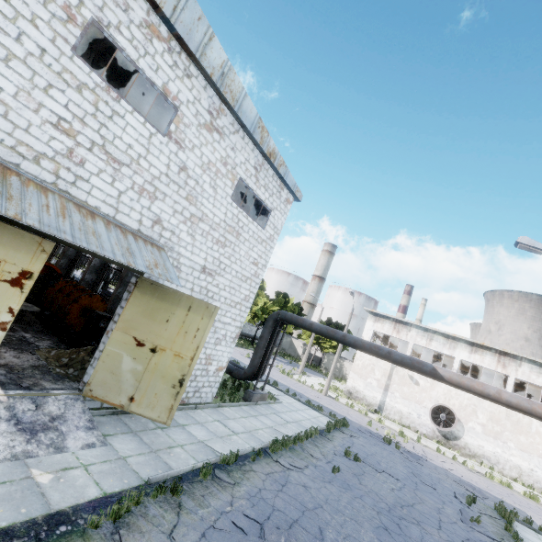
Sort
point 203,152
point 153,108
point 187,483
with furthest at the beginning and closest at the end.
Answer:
point 153,108
point 203,152
point 187,483

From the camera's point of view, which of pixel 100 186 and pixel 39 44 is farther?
pixel 100 186

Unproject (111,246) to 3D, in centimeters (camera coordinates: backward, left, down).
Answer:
(-716, 393, -61)

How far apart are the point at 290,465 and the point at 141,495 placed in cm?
630

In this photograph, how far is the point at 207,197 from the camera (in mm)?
10831

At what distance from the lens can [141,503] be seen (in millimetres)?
6163

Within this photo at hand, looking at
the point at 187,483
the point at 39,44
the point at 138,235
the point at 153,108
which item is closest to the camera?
the point at 39,44

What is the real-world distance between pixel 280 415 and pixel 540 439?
23.4 metres

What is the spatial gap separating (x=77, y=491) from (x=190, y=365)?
3930 millimetres

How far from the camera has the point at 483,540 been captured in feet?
36.9

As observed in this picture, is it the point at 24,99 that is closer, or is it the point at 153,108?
the point at 24,99

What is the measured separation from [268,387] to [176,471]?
15.4m

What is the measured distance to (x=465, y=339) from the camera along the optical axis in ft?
93.8

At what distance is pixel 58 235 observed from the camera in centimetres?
583

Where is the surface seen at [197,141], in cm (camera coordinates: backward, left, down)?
(-990, 254, -443)

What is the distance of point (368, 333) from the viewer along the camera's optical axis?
33.1 meters

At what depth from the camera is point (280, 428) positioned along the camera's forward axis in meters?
14.2

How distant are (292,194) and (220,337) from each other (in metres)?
8.09

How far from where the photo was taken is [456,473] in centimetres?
1949

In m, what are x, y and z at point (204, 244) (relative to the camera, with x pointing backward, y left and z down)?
(-11.27, 2.58, -1.02)

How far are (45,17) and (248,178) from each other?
7.60 m

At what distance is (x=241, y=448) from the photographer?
1049cm

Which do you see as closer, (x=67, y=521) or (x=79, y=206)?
(x=67, y=521)
